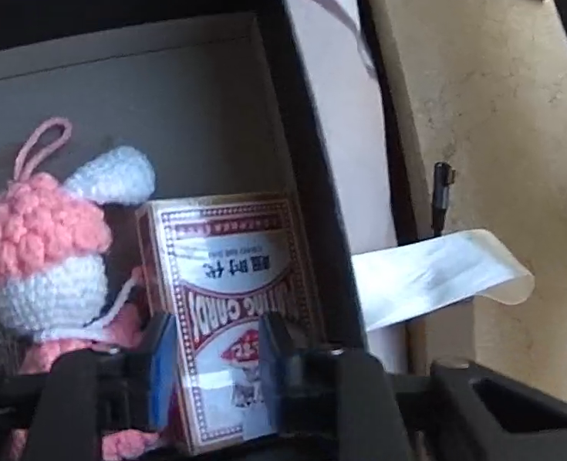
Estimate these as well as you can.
Please verify whether the lens is less than 32 inches from pixel 523,15.
(A) No
(B) Yes
-> (B)
What distance is pixel 210,388 from the camera at?
(A) 16 inches
(B) 35 inches
(C) 7 inches
(D) 76 inches
-> (C)
Who's farther from the camera here, pixel 34,57 or pixel 373,95?
(A) pixel 373,95
(B) pixel 34,57
-> (A)
From where this photo was taken, how far away is pixel 392,38?
(A) 12 inches
(B) 28 inches
(C) 19 inches
-> (A)
